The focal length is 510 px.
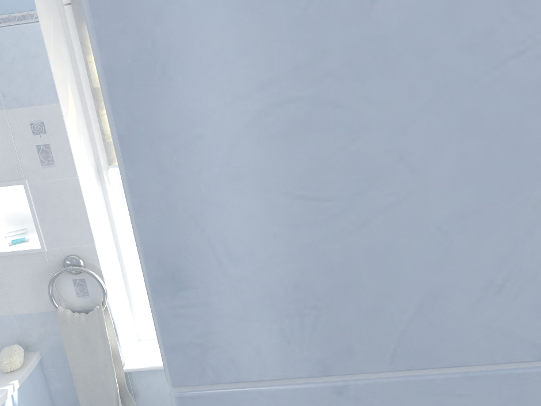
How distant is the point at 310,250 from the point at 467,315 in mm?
76

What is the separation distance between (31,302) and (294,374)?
8.65 ft

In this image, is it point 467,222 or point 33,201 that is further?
point 33,201

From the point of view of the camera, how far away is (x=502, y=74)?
19 cm

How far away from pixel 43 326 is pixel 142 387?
0.59 metres

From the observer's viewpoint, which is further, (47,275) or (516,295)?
(47,275)

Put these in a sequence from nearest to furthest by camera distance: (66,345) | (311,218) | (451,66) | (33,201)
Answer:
(451,66)
(311,218)
(33,201)
(66,345)

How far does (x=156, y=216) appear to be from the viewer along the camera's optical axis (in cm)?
22

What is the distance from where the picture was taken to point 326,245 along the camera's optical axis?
22 centimetres

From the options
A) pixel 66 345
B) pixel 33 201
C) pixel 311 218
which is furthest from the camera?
pixel 66 345

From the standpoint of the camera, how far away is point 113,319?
2.55m

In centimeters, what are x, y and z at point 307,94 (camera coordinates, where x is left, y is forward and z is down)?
(-1, 20, -4)

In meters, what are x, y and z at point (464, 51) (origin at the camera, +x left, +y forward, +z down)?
(-0.07, 0.19, -0.06)

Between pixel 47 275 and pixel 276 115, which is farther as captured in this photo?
pixel 47 275

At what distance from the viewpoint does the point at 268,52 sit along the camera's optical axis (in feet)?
0.64

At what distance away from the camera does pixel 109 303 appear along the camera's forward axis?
2527mm

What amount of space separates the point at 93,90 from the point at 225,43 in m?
2.36

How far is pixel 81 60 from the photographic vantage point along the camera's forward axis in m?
2.35

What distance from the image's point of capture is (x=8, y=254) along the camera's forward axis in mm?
2473

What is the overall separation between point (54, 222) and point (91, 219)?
0.17 meters

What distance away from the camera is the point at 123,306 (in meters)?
2.68

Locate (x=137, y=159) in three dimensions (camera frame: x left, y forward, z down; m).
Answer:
(0.06, 0.21, -0.02)

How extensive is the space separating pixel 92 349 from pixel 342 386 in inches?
100
